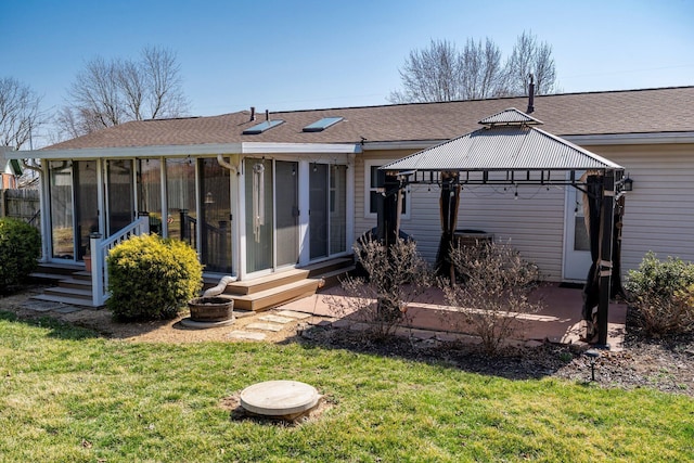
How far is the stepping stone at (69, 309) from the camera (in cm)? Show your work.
Edge pixels: (55, 312), (79, 308)
Physical size ~ 35.1 cm
Apparent size = sqrt((79 - 55)**2 + (312 - 308)**2) = 24 px
Focal length ~ 530 px
Distance = focal length * physical size / apparent size = 530 * 35.1 / 24 = 775.1 cm
